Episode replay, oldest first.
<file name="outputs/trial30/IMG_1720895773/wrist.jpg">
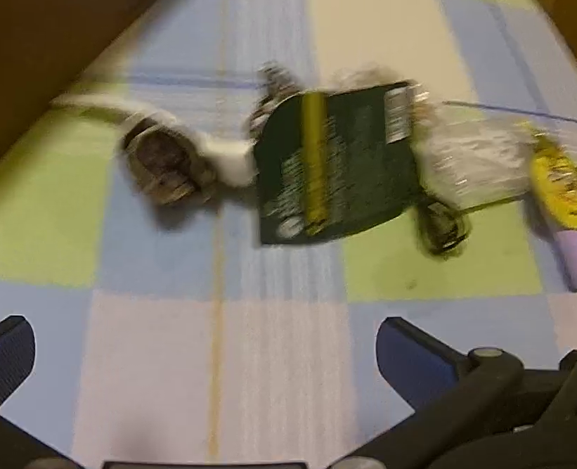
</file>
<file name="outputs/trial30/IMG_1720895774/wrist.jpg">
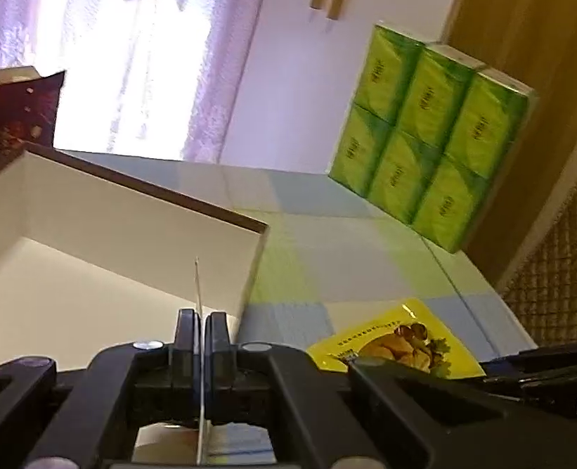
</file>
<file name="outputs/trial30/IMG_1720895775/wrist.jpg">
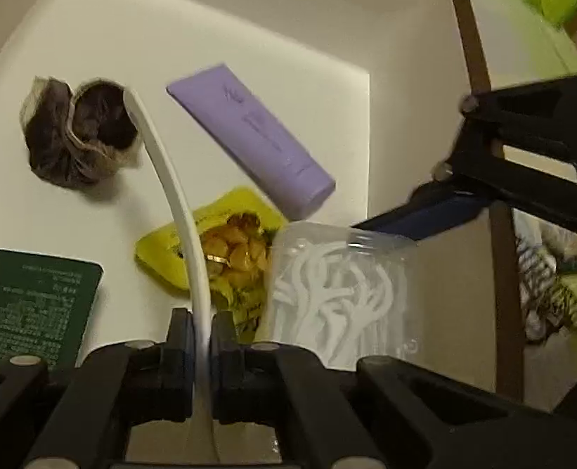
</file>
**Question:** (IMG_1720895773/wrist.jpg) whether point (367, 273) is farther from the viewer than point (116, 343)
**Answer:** Yes.

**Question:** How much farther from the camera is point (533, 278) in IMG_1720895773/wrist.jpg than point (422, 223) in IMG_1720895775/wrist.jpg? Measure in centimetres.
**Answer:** 16.4cm.

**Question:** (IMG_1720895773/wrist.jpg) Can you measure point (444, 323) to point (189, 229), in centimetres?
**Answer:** 16.4cm.

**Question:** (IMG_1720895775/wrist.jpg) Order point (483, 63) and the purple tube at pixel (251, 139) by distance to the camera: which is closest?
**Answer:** Point (483, 63).

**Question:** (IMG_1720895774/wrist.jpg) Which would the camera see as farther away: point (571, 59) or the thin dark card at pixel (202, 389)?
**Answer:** Point (571, 59).

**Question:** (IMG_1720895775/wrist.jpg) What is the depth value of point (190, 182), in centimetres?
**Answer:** 27.6cm.

